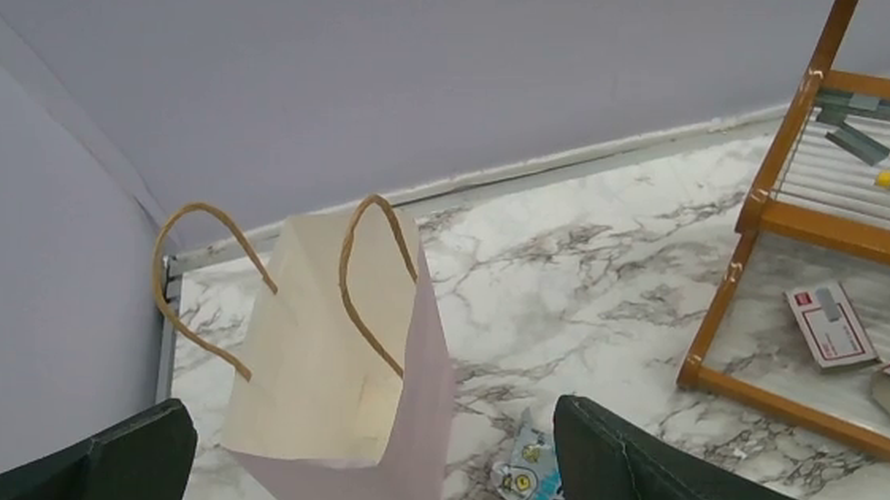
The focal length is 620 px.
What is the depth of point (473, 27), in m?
0.53
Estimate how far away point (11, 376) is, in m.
0.43
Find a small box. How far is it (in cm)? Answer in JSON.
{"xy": [838, 342], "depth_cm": 45.1}
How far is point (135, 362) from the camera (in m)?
0.60
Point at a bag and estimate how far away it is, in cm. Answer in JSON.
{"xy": [338, 419], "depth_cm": 50.8}
